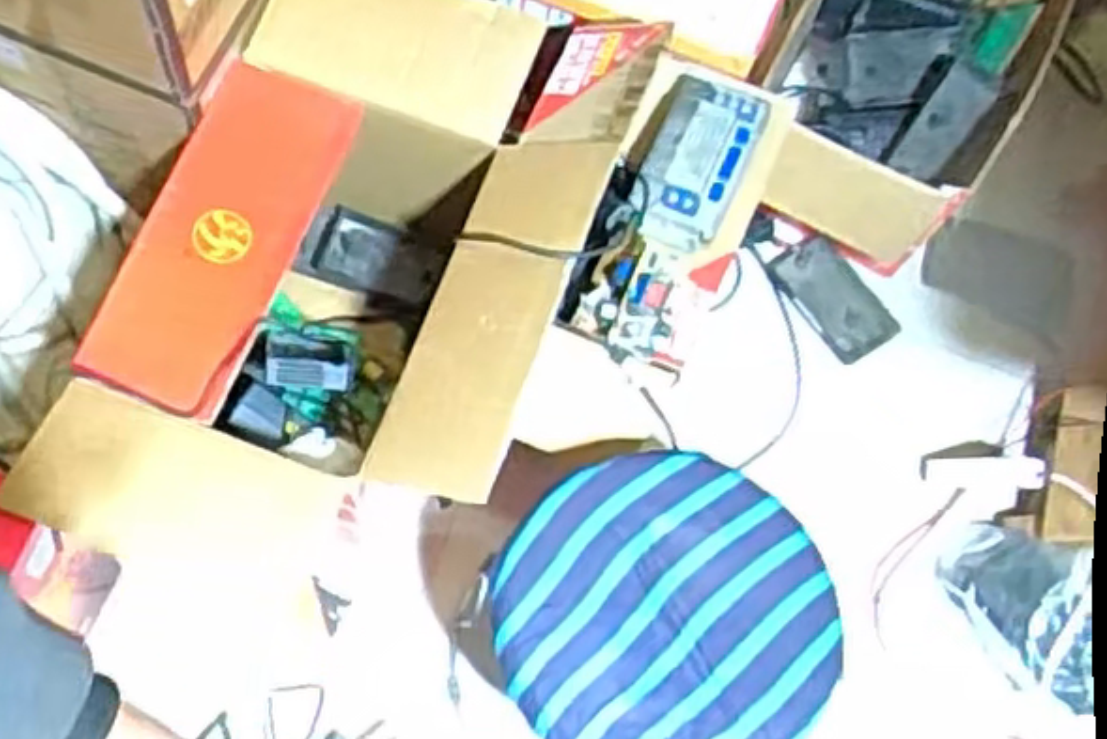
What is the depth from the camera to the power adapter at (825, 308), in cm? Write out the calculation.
Opposite edges: (786, 246), (878, 350)
Physical span parallel to the image plane ≈ 16.6 cm
Apparent span = √((878 - 786)² + (350 - 246)²) = 139 px
Focal length ≈ 1210 px
Distance = focal length × physical span / apparent span = 1210 × 16.6 / 139 = 144.5 cm
